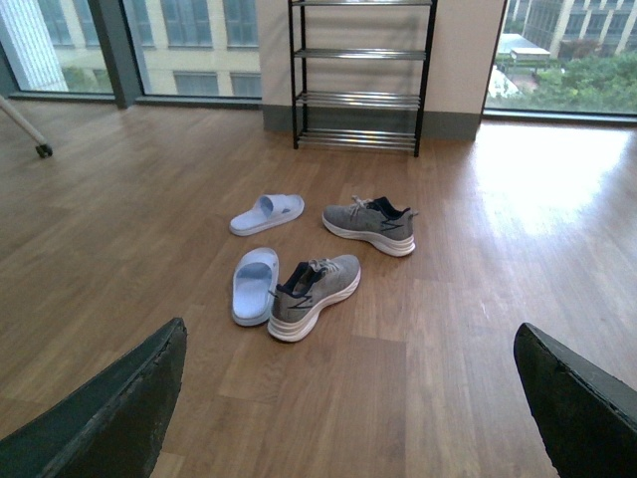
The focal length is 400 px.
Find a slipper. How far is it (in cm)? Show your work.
Position in the image: (273, 209)
Opposite edges: (230, 224), (302, 199)
Span in pixels = sqrt((302 - 230)**2 + (224 - 199)**2) = 76 px
True span ~ 22.0 cm
Distance = focal length * true span / span in pixels = 400 * 22.0 / 76 = 115.8 cm
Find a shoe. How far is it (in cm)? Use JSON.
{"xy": [321, 283], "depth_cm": 75.8}
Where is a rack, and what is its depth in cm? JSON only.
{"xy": [381, 138], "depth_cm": 164.0}
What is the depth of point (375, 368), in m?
0.70
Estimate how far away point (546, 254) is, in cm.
98.8
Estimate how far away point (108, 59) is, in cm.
196.2
